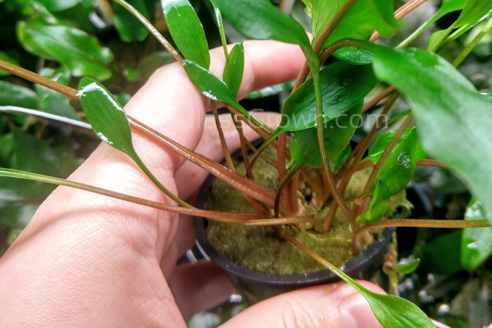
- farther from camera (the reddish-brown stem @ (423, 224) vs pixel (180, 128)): Pixel (180, 128).
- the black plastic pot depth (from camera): 0.140 m.
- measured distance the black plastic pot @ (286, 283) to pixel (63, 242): 0.055 m.
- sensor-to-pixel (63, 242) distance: 0.128 m.
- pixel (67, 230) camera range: 0.129 m.
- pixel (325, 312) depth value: 0.137 m.
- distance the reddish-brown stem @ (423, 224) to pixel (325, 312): 0.034 m.
